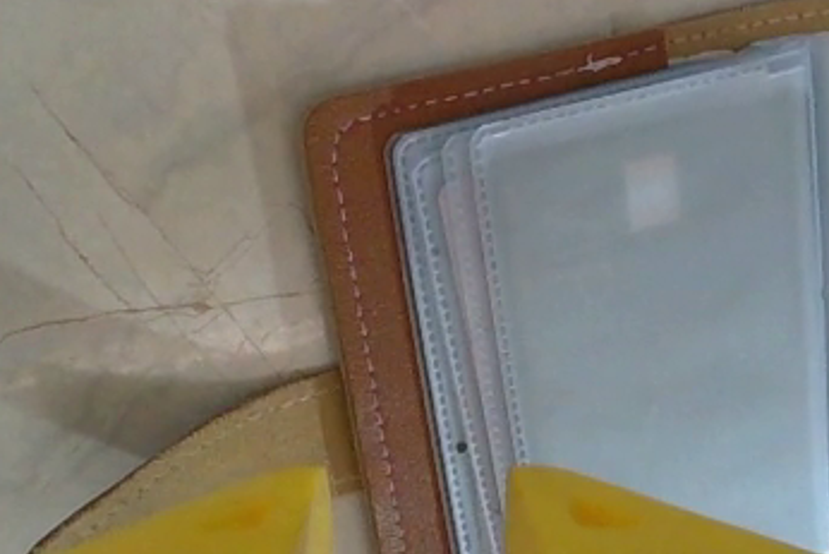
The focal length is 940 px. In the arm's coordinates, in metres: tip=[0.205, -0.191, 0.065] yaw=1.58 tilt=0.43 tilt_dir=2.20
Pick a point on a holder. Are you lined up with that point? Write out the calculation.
Holder: at (377, 372)
Spot straight below the gripper: (296, 332)
Gap right in the image ≈ 0.011 m
Gap up in the image ≈ -0.006 m
Image right, in the arm's axes = (cos(yaw), sin(yaw)) = (cos(1.58), sin(1.58)) = (-0.009, 1.000)
Image up, in the arm's axes = (-sin(yaw), cos(yaw)) = (-1.000, -0.009)
Move = gap right × image right + gap up × image up = 0.011 × (-0.009, 1.000) + (-0.006) × (-1.000, -0.009) = (0.006, 0.011) m
New position = tip + move = (0.205, -0.191) + (0.006, 0.011) = (0.211, -0.180) m
Distance to move = √(0.006² + 0.011²) = 0.013 m
Lined up (within 0.02 m)? 0.013 < 0.02, so yes
